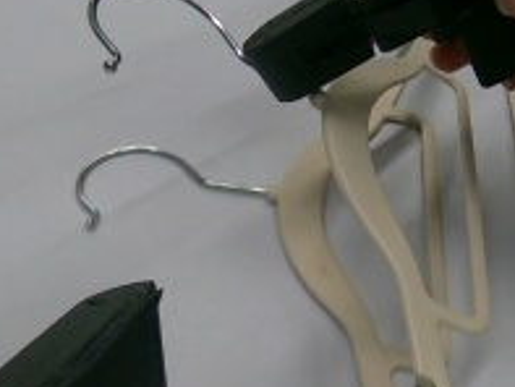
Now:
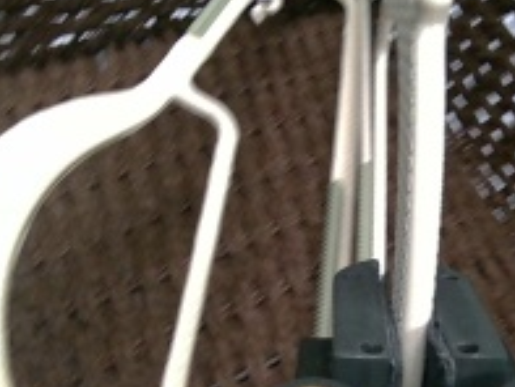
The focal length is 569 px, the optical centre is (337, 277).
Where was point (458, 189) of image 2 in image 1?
out of view
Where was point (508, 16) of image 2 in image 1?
out of view
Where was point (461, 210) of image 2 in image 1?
out of view
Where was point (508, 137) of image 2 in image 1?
out of view
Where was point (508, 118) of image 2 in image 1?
out of view
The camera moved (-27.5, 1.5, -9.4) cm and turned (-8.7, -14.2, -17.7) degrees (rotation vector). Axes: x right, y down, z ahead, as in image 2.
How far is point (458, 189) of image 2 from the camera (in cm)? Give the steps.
Match in image 1: out of view, so can't triangulate
Estimated depth ≈ 26.4 cm
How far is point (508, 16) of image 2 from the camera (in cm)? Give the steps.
Match in image 1: out of view, so can't triangulate
Estimated depth ≈ 22.1 cm
